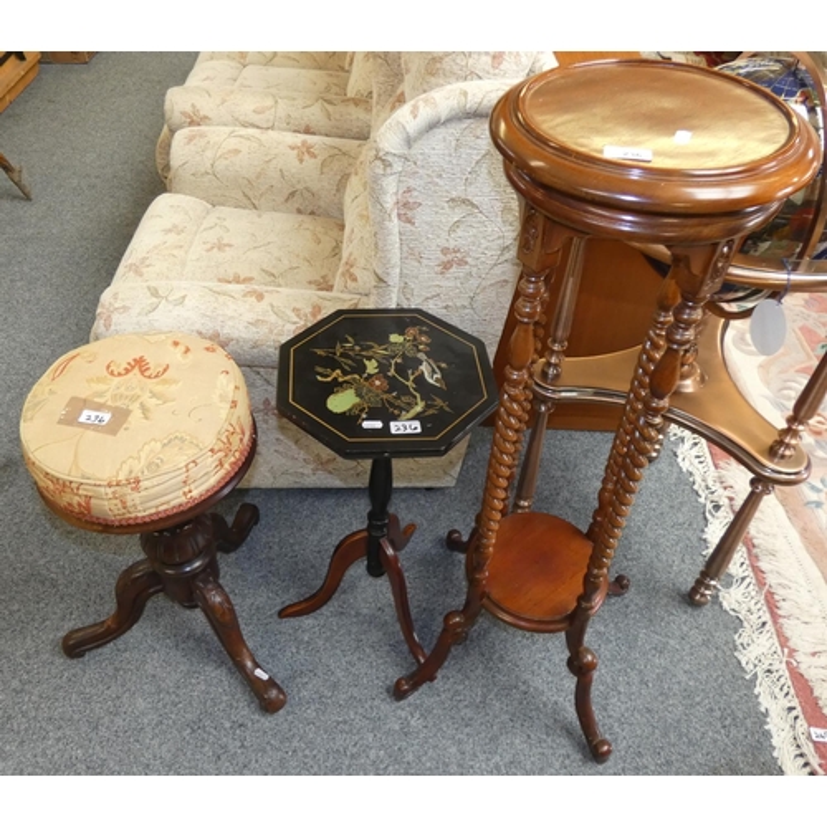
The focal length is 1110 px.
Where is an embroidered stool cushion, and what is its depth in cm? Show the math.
Location: (136, 427)
Edges: (23, 457), (247, 397)
Apparent span = sqrt((247 - 23)^2 + (457 - 397)^2) = 232 px
True span ≈ 32.5 cm
Depth = focal length * true span / apparent span = 1110 * 32.5 / 232 = 155.5 cm
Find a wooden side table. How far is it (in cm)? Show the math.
Location: (382, 419)
Edges: (392, 310), (412, 654)
Apparent span = sqrt((412 - 392)^2 + (654 - 310)^2) = 345 px
True span ≈ 49.6 cm
Depth = focal length * true span / apparent span = 1110 * 49.6 / 345 = 159.6 cm
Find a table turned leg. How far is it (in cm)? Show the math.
Location: (635, 455)
Edges: (596, 758), (695, 247)
Apparent span = sqrt((695 - 596)^2 + (758 - 247)^2) = 521 px
True span ≈ 67.9 cm
Depth = focal length * true span / apparent span = 1110 * 67.9 / 521 = 144.7 cm
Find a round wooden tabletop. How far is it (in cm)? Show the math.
Location: (650, 146)
Edges: (492, 136), (819, 159)
Apparent span = sqrt((819 - 492)^2 + (159 - 136)^2) = 328 px
True span ≈ 36.6 cm
Depth = focal length * true span / apparent span = 1110 * 36.6 / 328 = 123.9 cm
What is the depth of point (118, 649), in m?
1.86
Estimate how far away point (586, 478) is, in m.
2.22
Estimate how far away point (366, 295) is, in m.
1.83
